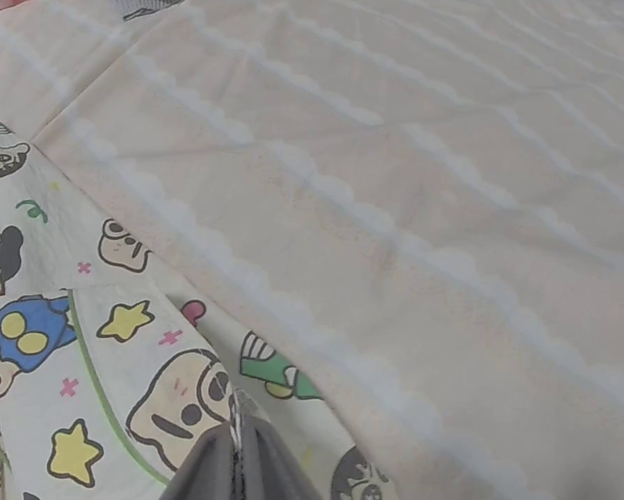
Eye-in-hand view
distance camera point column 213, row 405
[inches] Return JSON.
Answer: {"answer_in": 4.0}
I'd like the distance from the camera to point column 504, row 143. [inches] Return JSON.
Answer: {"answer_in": 10.2}
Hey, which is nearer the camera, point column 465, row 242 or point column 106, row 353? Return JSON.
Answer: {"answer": "point column 106, row 353"}
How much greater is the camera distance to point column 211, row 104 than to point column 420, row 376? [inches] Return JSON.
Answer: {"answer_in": 3.1}
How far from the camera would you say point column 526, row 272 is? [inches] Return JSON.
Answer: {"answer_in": 8.0}
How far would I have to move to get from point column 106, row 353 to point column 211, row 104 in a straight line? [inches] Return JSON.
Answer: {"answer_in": 7.9}
